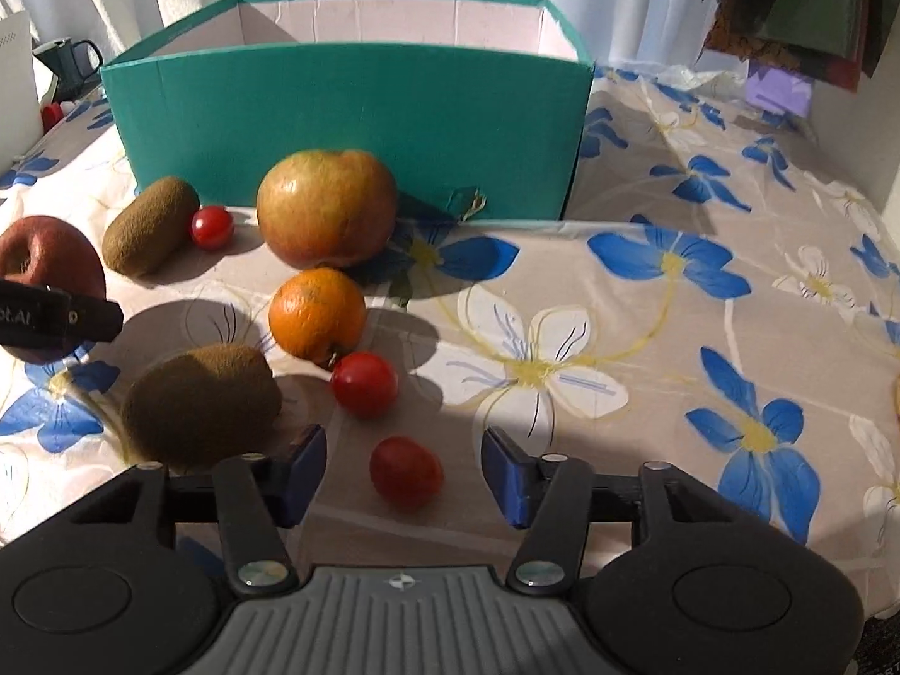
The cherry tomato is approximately 1 inch in width.
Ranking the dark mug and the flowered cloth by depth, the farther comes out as the dark mug.
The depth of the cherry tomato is 6 inches.
